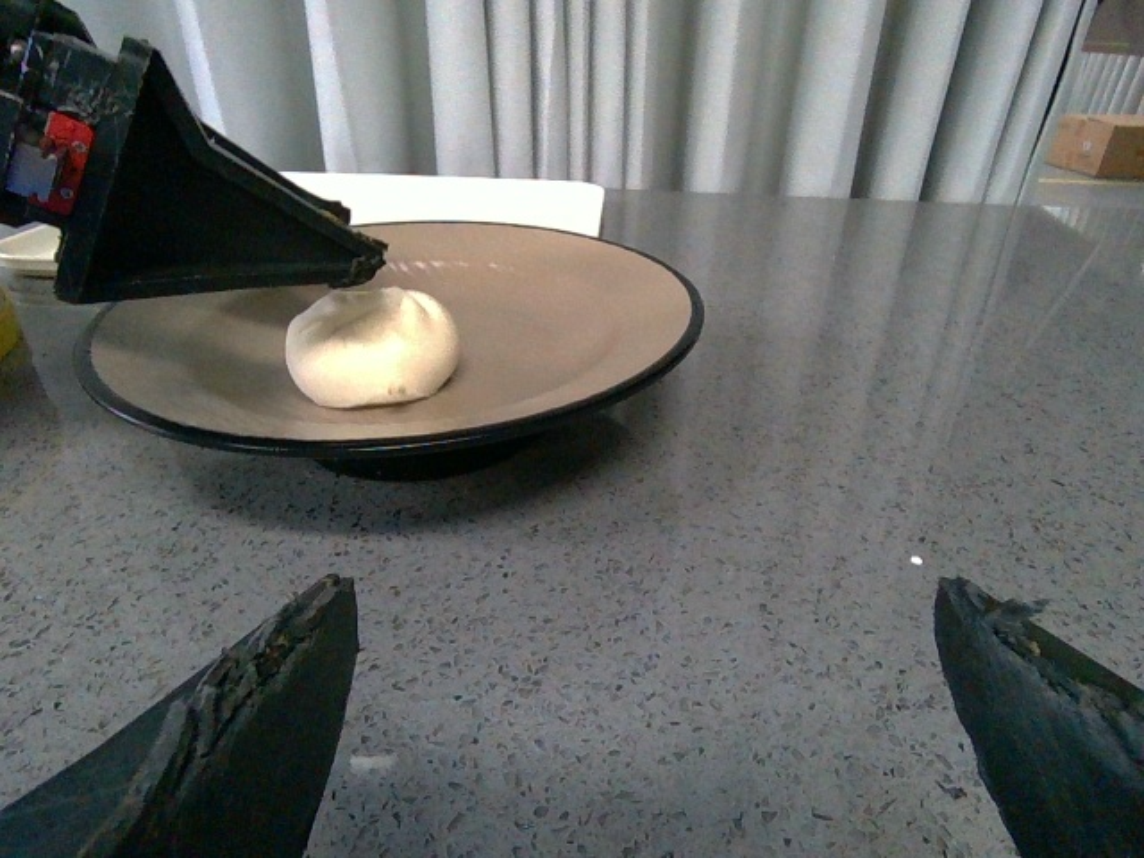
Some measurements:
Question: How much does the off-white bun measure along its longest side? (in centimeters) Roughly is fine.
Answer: 6cm.

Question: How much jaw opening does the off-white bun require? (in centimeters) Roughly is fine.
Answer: 4cm.

